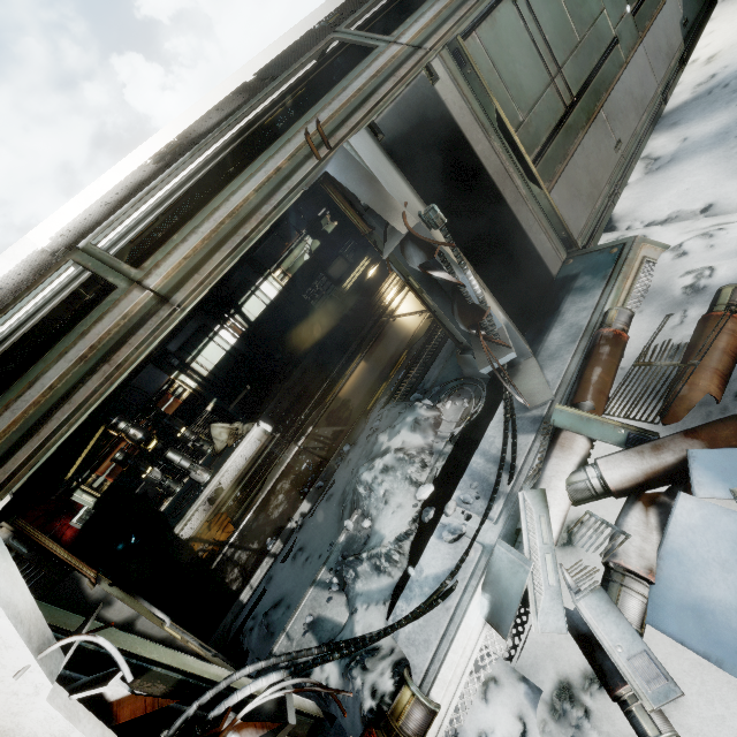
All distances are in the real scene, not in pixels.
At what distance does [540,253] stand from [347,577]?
13.5 ft

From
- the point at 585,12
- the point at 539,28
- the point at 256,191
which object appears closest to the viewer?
the point at 256,191

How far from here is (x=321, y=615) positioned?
3.58 m

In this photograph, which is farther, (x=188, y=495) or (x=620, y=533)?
(x=188, y=495)

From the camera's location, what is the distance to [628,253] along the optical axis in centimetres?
395

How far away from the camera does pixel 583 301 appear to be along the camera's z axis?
12.9 ft

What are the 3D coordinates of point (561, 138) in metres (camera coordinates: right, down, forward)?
(2.28, -2.71, 4.35)

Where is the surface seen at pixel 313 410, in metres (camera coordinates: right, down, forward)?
(-1.22, 0.94, 8.22)

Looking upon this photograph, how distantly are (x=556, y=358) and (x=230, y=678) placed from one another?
3605mm

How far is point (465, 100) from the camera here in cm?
374

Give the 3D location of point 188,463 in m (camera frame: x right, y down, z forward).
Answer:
(-4.15, 2.19, 8.48)

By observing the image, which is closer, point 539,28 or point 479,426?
point 479,426

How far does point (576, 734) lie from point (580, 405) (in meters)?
2.12

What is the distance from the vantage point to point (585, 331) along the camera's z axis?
364cm

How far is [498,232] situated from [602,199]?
201 cm

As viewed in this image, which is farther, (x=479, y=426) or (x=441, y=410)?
(x=441, y=410)

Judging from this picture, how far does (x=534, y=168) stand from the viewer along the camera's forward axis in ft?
13.4

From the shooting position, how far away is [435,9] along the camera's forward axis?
4.09 m

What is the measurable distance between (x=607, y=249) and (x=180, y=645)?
5.46m

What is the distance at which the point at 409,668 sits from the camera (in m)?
2.60

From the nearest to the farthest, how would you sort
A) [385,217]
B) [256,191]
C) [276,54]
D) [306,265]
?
[385,217], [256,191], [276,54], [306,265]

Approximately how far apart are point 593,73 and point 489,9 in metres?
1.95

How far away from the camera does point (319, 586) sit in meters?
3.86
